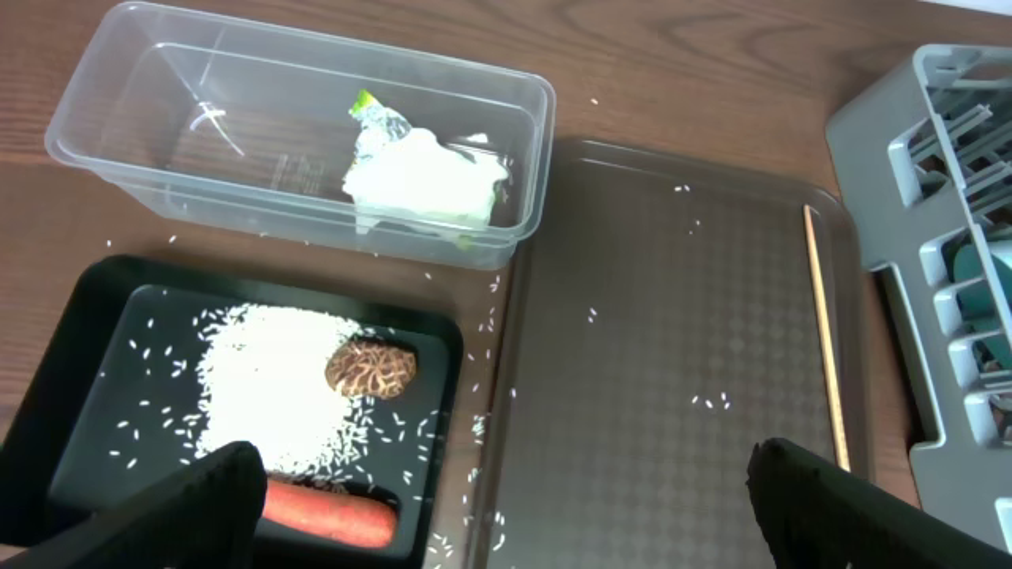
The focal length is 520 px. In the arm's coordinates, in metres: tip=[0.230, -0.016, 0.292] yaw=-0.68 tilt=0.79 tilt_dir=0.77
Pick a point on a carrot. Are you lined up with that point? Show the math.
Carrot: at (353, 520)
Going straight down, the gripper lands at: (458, 462)
Error right in the picture ≈ -0.067 m
Error up in the picture ≈ -0.036 m
Picture right, in the arm's axes = (cos(yaw), sin(yaw)) = (cos(-0.68), sin(-0.68)) = (0.778, -0.629)
Picture up, in the arm's axes = (-sin(yaw), cos(yaw)) = (0.629, 0.778)
Move = error right × picture right + error up × picture up = -0.067 × (0.778, -0.629) + (-0.036) × (0.629, 0.778) = (-0.075, 0.014) m
Goal = tip + move = (0.230, -0.016) + (-0.075, 0.014) = (0.155, -0.002) m
Distance to move = √((-0.075)² + 0.014²) = 0.076 m
Lined up (within 0.02 m)? 0.076 ≥ 0.02, so no
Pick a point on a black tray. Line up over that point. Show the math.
Black tray: at (65, 481)
Going straight down, the gripper lands at: (458, 462)
Error right in the picture ≈ -0.262 m
Error up in the picture ≈ -0.015 m
Picture right, in the arm's axes = (cos(yaw), sin(yaw)) = (cos(-0.68), sin(-0.68)) = (0.778, -0.629)
Picture up, in the arm's axes = (-sin(yaw), cos(yaw)) = (0.629, 0.778)
Move = error right × picture right + error up × picture up = -0.262 × (0.778, -0.629) + (-0.015) × (0.629, 0.778) = (-0.213, 0.153) m
Goal = tip + move = (0.230, -0.016) + (-0.213, 0.153) = (0.017, 0.137) m
Distance to move = √((-0.213)² + 0.153²) = 0.262 m
Already lined up (within 0.02 m)? 0.262 ≥ 0.02, so no
